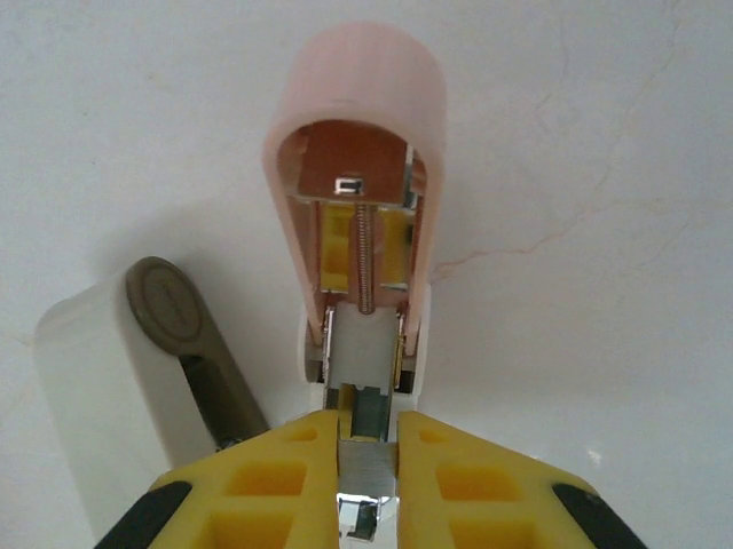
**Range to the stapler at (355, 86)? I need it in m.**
about 0.050 m

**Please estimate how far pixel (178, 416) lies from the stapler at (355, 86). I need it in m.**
about 0.078 m

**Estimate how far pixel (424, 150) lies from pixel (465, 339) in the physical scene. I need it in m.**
about 0.070 m

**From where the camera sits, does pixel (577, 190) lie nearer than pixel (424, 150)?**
no

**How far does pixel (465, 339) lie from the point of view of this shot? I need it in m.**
about 0.115 m

